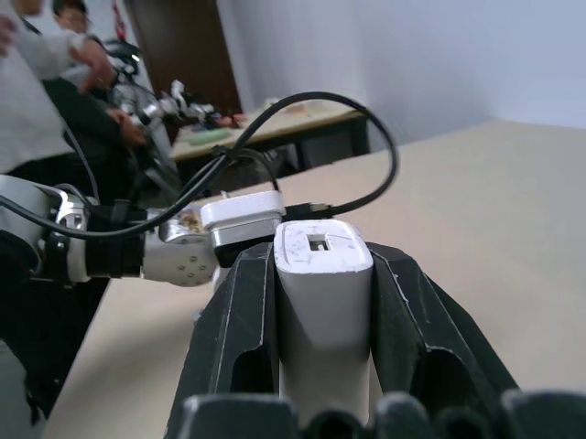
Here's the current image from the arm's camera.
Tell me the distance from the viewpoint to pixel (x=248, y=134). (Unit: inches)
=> That's 8.9 inches.
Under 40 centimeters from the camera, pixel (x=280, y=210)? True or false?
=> True.
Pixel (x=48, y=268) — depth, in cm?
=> Its depth is about 27.1 centimeters.
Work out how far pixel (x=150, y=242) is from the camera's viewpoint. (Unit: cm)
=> Roughly 28.8 centimeters from the viewpoint.
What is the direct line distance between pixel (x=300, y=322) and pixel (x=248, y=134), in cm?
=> approx 16.9 centimeters
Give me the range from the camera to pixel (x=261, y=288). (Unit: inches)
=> It's 2.7 inches away.
